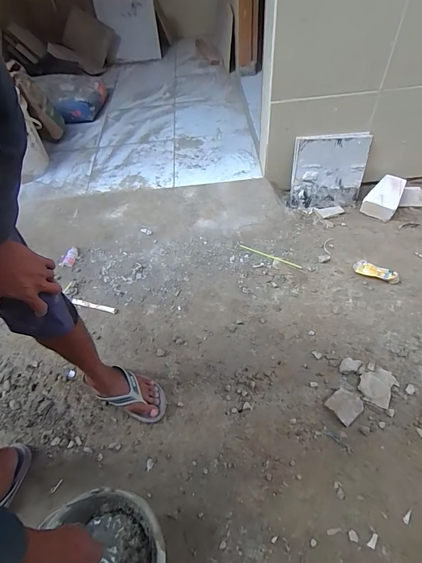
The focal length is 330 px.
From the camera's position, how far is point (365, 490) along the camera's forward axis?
773 millimetres

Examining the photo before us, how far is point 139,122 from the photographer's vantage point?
1783mm

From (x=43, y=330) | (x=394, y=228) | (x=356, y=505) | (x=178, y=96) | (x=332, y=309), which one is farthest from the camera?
(x=178, y=96)

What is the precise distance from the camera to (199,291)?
1174 millimetres

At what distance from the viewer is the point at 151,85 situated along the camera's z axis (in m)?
2.025

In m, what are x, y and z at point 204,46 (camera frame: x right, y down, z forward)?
(-0.047, -1.615, 2.235)

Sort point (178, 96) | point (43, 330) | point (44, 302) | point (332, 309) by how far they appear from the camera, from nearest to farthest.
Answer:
point (44, 302), point (43, 330), point (332, 309), point (178, 96)

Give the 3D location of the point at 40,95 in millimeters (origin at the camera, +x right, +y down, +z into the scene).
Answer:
(-789, -855, 1501)

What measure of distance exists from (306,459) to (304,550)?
181mm

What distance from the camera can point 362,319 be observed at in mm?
1079

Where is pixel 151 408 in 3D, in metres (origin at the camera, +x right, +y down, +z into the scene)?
(-0.170, 0.359, 0.920)

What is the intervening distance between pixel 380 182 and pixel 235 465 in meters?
1.198

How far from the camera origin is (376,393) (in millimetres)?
920

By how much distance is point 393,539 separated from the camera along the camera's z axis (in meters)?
0.709

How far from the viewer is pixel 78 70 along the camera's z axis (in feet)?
6.693

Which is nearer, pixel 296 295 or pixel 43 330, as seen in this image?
pixel 43 330

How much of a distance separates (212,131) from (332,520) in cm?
161.0

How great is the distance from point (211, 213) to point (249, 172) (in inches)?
10.24

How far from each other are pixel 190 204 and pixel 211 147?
14.99 inches

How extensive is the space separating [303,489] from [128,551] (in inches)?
16.22

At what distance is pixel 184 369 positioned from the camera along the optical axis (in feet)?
3.311

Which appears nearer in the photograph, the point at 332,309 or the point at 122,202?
the point at 332,309

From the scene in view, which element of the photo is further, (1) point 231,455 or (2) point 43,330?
(1) point 231,455
